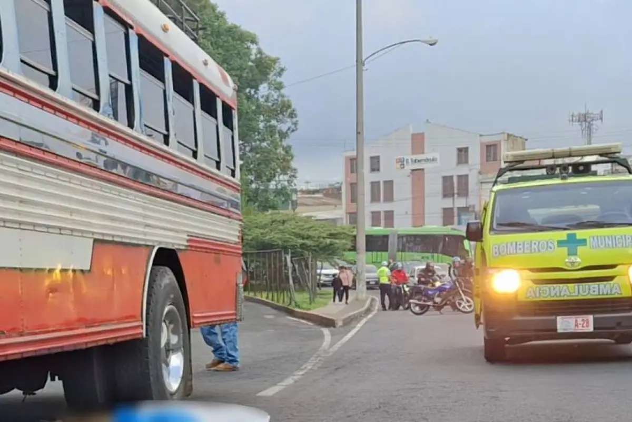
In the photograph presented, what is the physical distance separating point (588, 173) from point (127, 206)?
718 centimetres

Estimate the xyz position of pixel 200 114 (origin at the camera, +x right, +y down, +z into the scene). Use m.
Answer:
(-1.07, -0.89, 8.85)

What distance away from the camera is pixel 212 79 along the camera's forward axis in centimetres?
940

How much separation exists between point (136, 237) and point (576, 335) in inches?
226

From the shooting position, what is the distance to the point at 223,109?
9883 millimetres

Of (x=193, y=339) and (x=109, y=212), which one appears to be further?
(x=193, y=339)

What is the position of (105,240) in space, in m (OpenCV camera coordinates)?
(-1.33, 0.18, 6.02)

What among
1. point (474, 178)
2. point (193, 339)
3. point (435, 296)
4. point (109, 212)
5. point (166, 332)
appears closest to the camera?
point (109, 212)

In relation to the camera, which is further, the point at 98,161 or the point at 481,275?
the point at 481,275

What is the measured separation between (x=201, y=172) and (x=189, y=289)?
45.7 inches

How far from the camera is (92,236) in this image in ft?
19.0

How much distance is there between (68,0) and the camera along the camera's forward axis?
5.72 meters

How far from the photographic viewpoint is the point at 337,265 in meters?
39.4

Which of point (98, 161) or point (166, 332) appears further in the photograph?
point (166, 332)

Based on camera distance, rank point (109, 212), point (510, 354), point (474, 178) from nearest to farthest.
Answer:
point (109, 212) → point (510, 354) → point (474, 178)

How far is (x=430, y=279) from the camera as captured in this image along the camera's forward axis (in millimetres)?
27422

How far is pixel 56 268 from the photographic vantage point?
5.23 metres

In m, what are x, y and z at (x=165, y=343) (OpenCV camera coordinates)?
(-1.17, 1.03, 7.39)

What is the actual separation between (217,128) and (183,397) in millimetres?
2924

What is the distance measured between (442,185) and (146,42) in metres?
72.3

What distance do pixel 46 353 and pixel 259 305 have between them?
78.8ft

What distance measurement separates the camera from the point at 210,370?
1153cm

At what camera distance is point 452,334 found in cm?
1733
